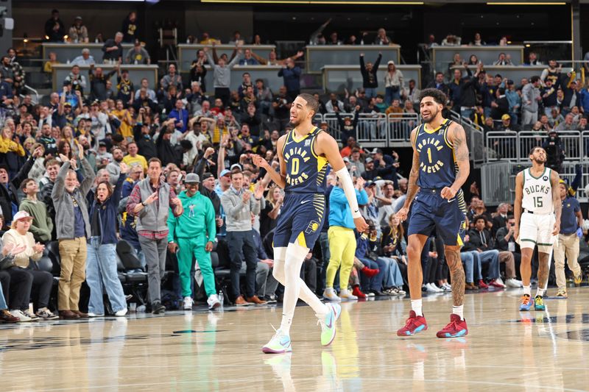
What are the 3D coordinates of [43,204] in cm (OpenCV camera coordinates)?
(-370, 13, 1331)

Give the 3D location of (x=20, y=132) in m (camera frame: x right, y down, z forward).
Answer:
(-5.17, -1.19, 17.06)

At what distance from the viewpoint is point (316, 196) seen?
808cm

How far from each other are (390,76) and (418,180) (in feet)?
59.8

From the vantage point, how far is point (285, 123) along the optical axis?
23734mm

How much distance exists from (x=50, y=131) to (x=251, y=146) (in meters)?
5.28

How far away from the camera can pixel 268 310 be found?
13.0m

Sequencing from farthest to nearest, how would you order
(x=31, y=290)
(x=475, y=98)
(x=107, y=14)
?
1. (x=107, y=14)
2. (x=475, y=98)
3. (x=31, y=290)

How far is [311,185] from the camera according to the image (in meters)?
8.08

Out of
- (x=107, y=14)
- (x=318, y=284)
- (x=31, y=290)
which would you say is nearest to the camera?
(x=31, y=290)

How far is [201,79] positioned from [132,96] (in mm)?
3079

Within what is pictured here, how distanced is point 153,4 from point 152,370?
2641 cm

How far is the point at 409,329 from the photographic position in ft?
28.2

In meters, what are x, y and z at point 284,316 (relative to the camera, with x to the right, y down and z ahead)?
(-0.09, 1.05, 7.88)

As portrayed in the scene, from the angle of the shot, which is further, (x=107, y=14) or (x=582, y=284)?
(x=107, y=14)

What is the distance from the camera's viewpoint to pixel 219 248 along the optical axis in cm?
1524

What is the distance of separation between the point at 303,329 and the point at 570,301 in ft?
16.7

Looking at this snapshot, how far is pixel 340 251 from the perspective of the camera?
15.6 m

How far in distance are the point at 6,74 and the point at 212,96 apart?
622cm

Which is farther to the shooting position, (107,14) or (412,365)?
(107,14)

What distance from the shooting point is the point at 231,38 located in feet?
107

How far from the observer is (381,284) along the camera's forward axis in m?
17.0

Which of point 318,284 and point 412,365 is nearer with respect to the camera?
point 412,365
